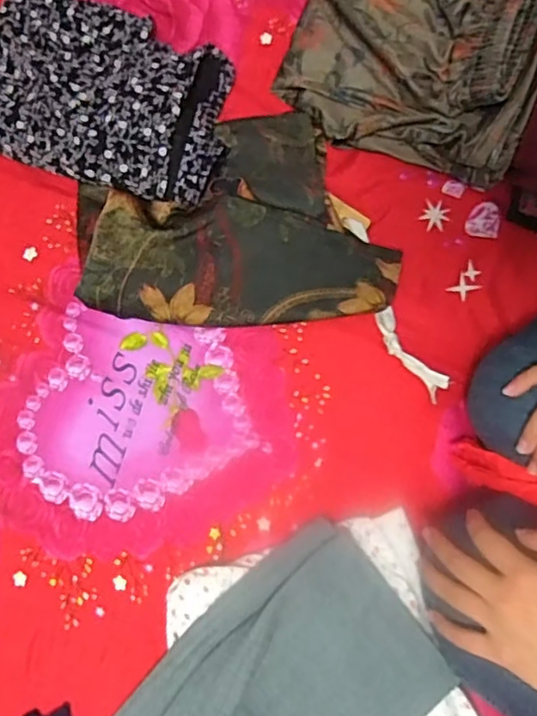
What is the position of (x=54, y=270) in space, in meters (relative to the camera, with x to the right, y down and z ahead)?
(-0.212, -0.088, 0.584)

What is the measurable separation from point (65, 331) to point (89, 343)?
27mm

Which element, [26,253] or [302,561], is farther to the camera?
[26,253]

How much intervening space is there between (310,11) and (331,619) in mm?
583

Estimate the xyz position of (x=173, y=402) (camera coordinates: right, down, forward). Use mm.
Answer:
(-89, 40, 563)

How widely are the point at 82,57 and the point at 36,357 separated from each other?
0.301 m

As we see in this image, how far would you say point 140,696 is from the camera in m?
0.523

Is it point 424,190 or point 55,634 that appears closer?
point 55,634

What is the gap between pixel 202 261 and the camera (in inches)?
21.92

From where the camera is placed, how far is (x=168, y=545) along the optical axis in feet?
1.803

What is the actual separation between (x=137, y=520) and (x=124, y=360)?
14.8cm

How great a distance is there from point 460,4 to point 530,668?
58.7 centimetres

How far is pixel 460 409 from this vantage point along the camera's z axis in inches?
22.70

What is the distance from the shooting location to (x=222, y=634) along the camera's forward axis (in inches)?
20.64

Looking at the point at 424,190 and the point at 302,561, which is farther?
the point at 424,190

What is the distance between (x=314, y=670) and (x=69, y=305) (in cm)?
39.1

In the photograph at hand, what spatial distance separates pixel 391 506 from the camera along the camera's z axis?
560 millimetres

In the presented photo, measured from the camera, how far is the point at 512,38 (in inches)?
22.42

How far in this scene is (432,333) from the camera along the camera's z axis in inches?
23.11

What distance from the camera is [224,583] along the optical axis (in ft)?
1.726

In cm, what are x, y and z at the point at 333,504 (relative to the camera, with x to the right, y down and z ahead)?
(5.7, 13.0, 55.2)
